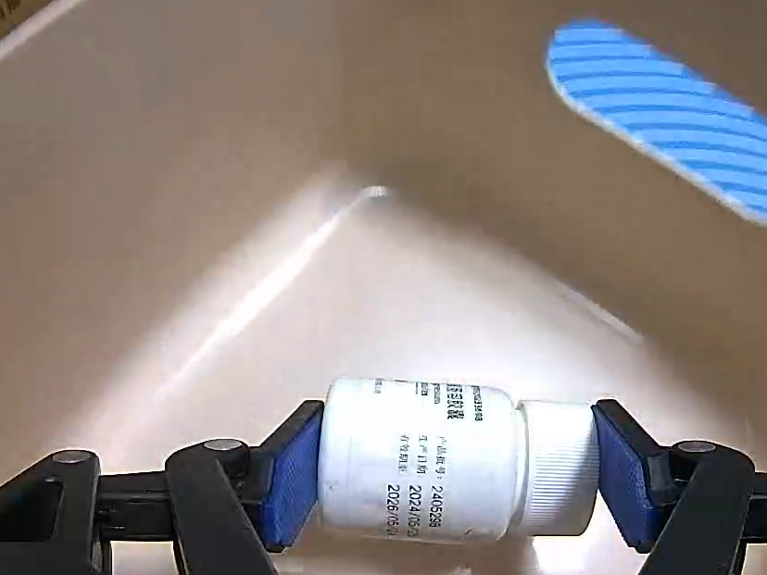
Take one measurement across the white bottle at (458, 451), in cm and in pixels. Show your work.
Actual size ~ 3.1 cm
Edge pixels: (454, 540), (462, 384)
Apparent size = sqrt((462 - 454)**2 + (540 - 384)**2) = 156 px
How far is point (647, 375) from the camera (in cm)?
21.7
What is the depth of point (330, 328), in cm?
21.1
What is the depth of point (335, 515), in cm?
12.2
